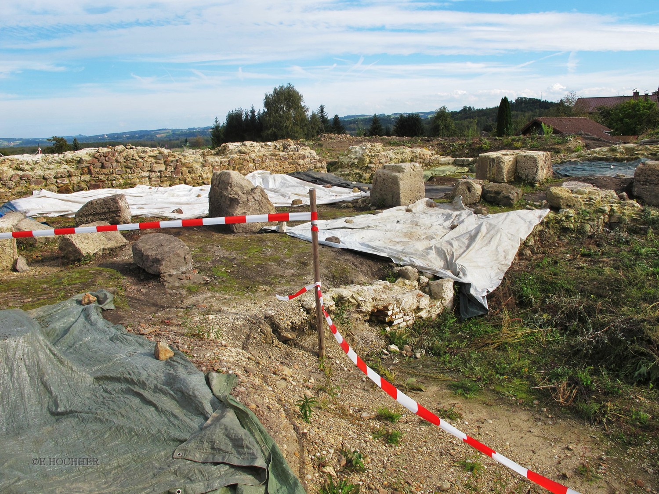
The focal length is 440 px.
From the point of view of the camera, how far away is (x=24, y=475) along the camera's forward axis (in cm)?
209

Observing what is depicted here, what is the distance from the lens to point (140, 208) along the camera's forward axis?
9578 mm

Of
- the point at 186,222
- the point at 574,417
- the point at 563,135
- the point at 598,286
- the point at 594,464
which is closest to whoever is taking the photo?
the point at 594,464

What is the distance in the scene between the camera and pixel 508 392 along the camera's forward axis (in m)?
4.19

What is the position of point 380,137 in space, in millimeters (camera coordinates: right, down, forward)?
(3015, -6527, 25906)

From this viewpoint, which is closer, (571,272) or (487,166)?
(571,272)

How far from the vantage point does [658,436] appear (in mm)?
3451

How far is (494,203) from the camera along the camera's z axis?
29.7ft

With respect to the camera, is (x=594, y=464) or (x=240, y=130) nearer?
(x=594, y=464)

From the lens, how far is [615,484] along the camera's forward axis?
304 cm

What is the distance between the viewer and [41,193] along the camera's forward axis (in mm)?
10055

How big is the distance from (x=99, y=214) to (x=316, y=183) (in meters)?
5.99

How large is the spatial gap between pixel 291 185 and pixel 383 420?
29.9 feet

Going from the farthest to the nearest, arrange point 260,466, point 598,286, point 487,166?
point 487,166, point 598,286, point 260,466

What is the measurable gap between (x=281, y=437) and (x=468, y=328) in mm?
3428

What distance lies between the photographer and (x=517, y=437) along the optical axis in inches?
140

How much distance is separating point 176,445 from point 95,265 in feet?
13.7

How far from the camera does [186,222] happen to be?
14.8 ft

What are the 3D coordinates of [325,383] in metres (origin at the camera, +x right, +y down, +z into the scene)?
(-0.03, 1.23, 3.94)

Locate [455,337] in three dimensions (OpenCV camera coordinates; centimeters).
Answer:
(154, 110, 532)

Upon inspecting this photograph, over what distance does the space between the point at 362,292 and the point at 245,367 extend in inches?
83.7

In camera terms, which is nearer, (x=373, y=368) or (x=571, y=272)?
(x=373, y=368)

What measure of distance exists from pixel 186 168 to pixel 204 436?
472 inches
